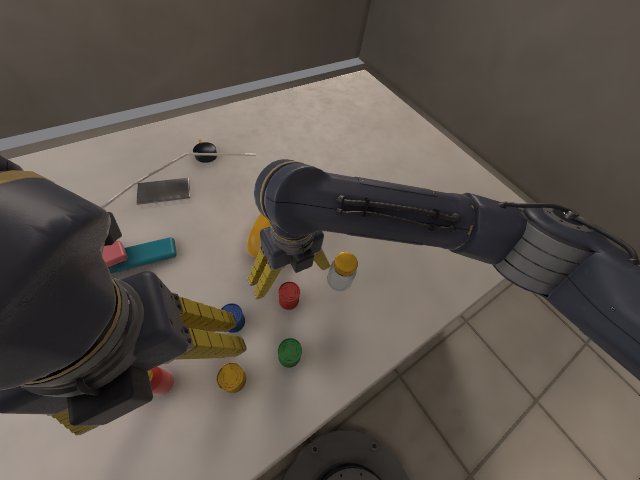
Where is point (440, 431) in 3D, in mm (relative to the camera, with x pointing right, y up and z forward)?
(532, -845, 1254)

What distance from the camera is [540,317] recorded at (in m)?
1.611

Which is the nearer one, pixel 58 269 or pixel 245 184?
pixel 58 269

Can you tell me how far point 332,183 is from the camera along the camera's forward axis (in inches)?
13.61

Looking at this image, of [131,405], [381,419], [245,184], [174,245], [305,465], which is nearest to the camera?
[131,405]

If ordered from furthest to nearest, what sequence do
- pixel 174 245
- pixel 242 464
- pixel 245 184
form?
pixel 245 184 → pixel 174 245 → pixel 242 464

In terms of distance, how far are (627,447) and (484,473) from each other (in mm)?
733

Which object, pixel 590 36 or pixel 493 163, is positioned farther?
pixel 493 163

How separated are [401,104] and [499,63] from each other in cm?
130.2

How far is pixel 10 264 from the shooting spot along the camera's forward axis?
80mm

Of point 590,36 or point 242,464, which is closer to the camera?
point 242,464

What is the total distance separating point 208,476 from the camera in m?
0.504

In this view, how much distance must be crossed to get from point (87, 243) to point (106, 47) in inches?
96.28

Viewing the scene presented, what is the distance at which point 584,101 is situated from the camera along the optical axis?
1656mm

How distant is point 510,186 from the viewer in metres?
2.172

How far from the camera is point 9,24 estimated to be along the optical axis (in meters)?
1.524

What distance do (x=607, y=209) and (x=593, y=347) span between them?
865 millimetres

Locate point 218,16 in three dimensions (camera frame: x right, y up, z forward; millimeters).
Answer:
(-722, 1590, 2022)

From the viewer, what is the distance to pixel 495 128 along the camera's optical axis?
6.986 feet

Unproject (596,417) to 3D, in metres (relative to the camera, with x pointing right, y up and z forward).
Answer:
(1.325, -0.851, 1.362)

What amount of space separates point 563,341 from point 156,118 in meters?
3.003

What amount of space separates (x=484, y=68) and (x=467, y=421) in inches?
87.71

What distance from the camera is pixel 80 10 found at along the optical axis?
64.17 inches
